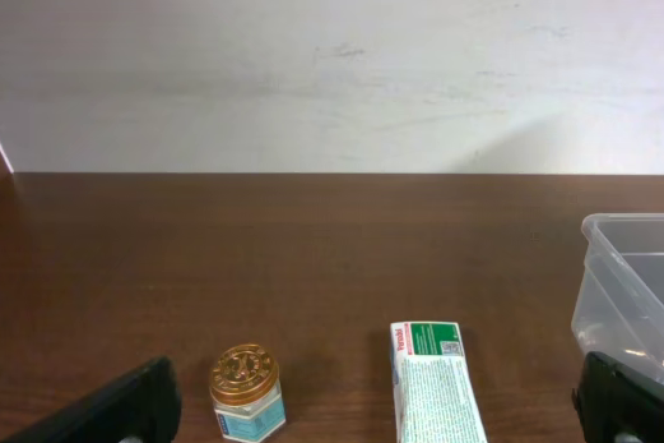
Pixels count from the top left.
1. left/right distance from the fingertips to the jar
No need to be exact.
Maybe 8 centimeters left.
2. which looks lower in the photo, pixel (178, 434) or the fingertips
In the photo, pixel (178, 434) appears lower than the fingertips.
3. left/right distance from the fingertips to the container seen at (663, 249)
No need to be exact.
Maybe 22 centimeters right.
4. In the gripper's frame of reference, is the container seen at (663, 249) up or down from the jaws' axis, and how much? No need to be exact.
Move 8 centimeters down.
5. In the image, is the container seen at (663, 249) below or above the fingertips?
In the image, the container seen at (663, 249) is above the fingertips.
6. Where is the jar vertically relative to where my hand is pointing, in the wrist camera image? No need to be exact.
Move 11 centimeters down.
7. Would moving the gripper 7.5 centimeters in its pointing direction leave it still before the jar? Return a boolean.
true
